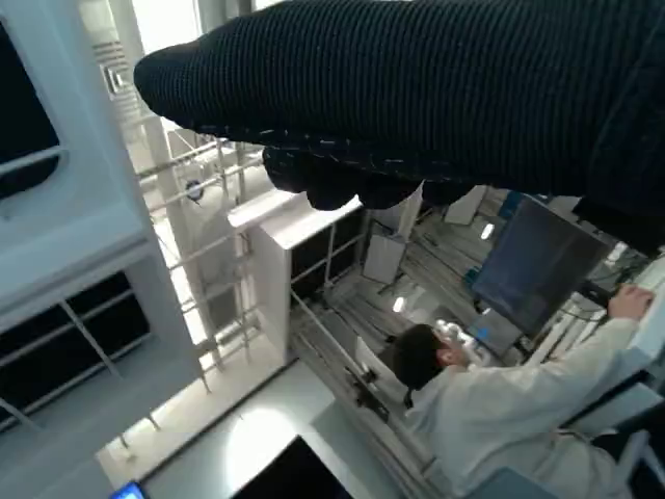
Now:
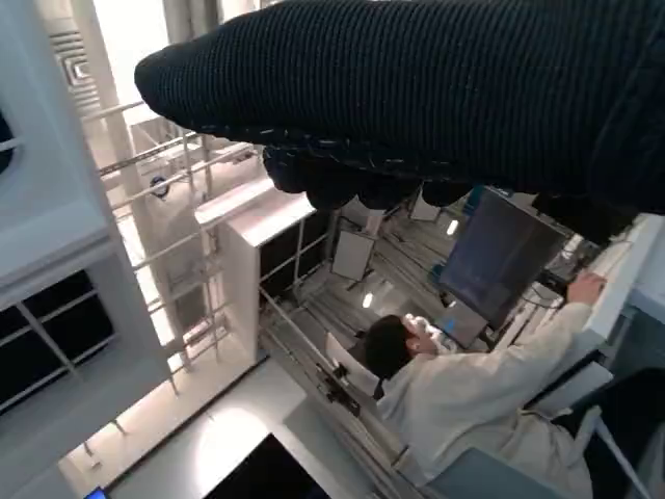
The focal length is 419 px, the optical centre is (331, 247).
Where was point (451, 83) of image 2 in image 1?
on the gripper
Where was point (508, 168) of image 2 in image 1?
on the gripper
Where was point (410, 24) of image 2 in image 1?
on the gripper
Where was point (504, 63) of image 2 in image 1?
on the gripper
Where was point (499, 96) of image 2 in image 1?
on the gripper
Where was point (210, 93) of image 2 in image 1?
on the gripper
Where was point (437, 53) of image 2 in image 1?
on the gripper
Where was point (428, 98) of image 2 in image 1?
on the gripper
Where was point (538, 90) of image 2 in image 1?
on the gripper
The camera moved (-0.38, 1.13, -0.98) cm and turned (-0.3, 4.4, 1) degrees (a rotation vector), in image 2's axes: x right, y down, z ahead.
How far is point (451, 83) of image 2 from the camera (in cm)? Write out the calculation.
Match in image 1: it moves with the camera, so can't triangulate
Depth by eye ≈ 6.0 cm
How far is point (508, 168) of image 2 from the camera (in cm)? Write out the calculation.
Match in image 1: it moves with the camera, so can't triangulate
Depth by eye ≈ 6.2 cm
